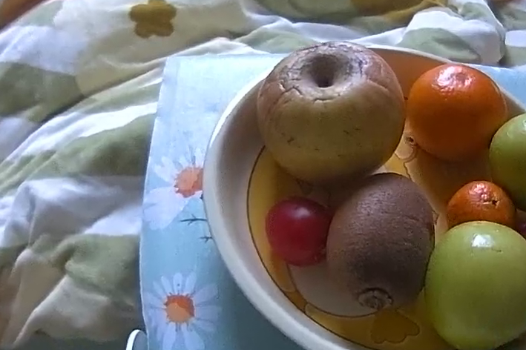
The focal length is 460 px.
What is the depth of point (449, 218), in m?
0.22
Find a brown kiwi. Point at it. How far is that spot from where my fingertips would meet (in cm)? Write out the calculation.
Where the fingertips would meet: pixel (300, 347), depth: about 13.1 cm
Brown kiwi: pixel (384, 230), depth: about 18.0 cm
Forward = object depth - fingertip depth = 18.0 - 13.1 = 4.9 cm
Right of the fingertips: about 3.3 cm
Down from the fingertips: about -3.4 cm
Straight-line distance = sqrt(forward^2 + right^2 + down^2) = sqrt(4.9^2 + 3.3^2 + (-3.4)^2) = 6.8 cm
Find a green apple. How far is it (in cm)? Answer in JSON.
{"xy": [483, 287], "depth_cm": 16.3}
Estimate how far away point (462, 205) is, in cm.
20.8
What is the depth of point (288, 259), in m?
0.20
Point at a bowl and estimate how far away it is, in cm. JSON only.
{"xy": [392, 344], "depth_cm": 19.5}
